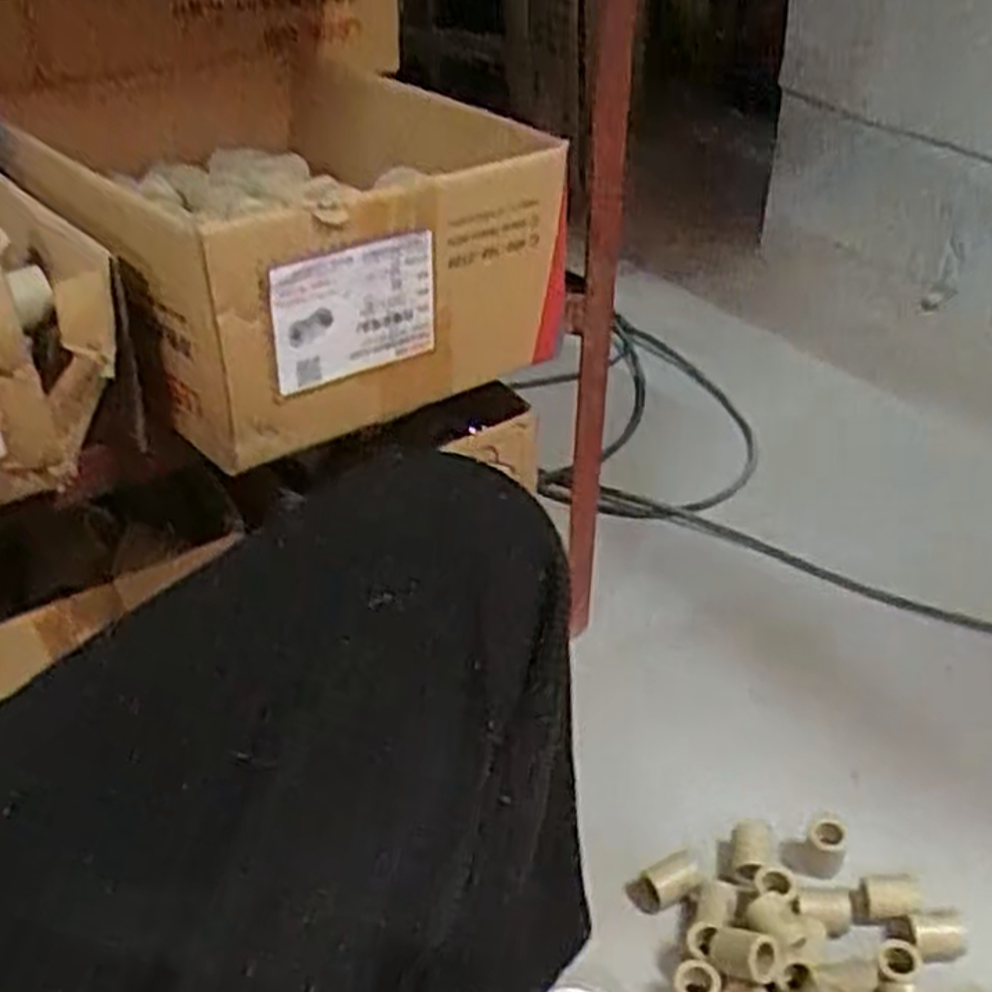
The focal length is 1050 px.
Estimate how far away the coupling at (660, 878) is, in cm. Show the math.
Endpoints: (631, 901), (699, 865)
Actual size ≈ 5.4 cm
Apparent size = √((699 − 631)² + (901 − 865)²) = 77 px
Distance from the camera = focal length × actual size / apparent size = 1050 × 5.4 / 77 = 73.6 cm
